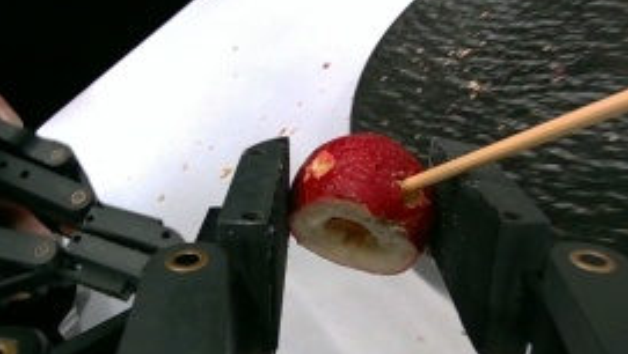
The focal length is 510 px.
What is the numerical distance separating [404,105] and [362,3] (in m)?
0.139

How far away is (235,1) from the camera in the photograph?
467 millimetres

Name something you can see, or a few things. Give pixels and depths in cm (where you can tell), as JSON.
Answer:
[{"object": "plate", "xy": [571, 5], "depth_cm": 22.3}, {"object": "skewer", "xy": [619, 96]}]

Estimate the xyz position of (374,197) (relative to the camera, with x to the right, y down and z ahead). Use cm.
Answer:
(1.1, 0.4, 9.3)

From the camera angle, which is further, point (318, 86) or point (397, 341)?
point (318, 86)

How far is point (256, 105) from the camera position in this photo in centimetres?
33.1

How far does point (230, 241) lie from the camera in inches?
2.94

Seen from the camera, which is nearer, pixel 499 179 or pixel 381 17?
pixel 499 179

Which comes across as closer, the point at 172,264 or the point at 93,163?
the point at 172,264

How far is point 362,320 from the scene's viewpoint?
196 mm

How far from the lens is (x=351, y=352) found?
0.191 m

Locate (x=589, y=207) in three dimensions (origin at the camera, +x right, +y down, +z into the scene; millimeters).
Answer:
(90, 10, 163)

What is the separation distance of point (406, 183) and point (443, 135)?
0.126m

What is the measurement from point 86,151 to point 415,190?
1.295 ft

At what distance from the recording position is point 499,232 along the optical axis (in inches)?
2.83

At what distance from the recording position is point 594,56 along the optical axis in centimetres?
20.2

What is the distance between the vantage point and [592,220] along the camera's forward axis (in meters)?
0.158

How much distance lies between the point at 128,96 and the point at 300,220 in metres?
0.403
